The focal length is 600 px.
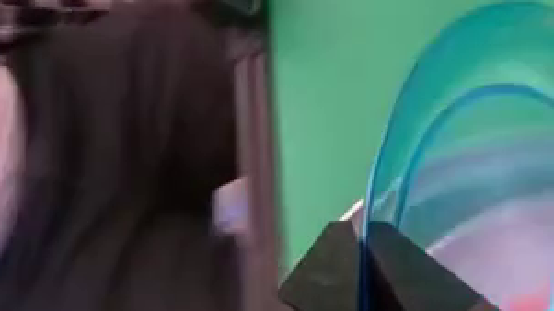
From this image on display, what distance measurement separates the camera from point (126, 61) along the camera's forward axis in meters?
0.619

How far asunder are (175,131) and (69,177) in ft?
0.365

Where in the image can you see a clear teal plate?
(508, 137)

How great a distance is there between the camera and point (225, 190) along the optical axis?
62.3 centimetres

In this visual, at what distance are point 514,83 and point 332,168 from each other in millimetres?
100

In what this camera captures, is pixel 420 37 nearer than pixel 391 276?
No

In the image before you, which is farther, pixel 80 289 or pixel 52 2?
pixel 52 2

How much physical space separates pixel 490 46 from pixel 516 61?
0.015 metres

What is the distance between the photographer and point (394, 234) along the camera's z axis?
0.094 m

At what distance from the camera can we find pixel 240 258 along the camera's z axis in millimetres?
546

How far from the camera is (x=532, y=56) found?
0.888ft

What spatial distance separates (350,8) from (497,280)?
0.163 metres

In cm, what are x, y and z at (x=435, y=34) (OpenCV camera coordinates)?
(8.0, -6.1, 29.8)

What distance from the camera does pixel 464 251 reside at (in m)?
0.259

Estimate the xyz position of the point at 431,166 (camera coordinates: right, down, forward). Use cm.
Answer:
(7.3, 0.5, 28.1)

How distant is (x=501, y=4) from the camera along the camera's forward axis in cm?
28.2

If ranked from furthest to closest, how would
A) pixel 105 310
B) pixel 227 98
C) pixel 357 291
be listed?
pixel 227 98, pixel 105 310, pixel 357 291

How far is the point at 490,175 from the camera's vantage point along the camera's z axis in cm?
26.4
